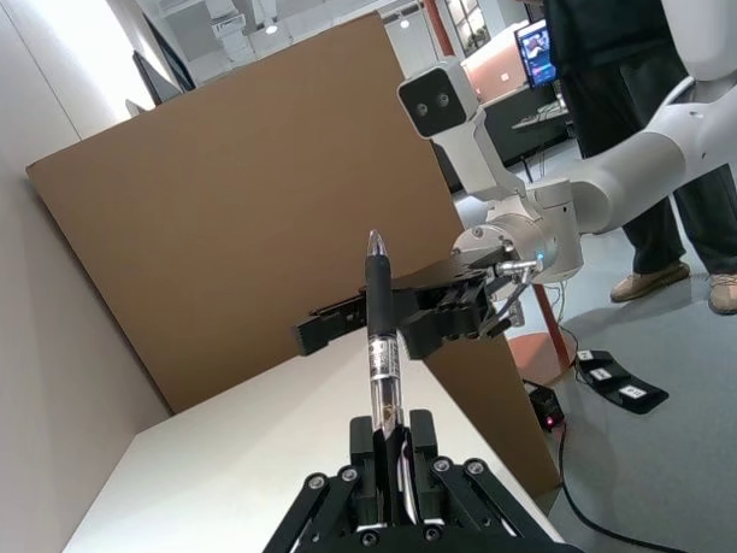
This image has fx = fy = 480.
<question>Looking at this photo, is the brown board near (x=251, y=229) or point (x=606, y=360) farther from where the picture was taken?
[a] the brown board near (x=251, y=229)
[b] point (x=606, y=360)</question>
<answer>b</answer>
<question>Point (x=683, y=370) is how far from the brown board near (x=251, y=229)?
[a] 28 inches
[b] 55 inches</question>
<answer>b</answer>
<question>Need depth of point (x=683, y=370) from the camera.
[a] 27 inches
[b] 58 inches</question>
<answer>b</answer>
